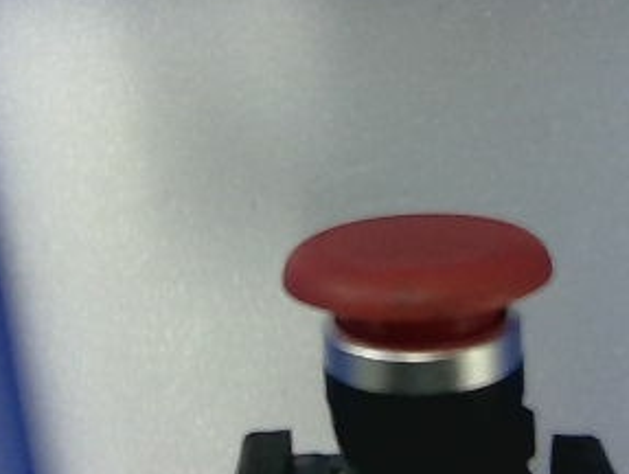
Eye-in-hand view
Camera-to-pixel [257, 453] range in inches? 5.8 inches.
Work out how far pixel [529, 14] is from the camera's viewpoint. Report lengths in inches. 8.9 inches.
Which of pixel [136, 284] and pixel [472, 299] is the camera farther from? Pixel [136, 284].
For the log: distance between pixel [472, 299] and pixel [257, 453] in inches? 1.5 inches.
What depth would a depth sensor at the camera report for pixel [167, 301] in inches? 9.5 inches.
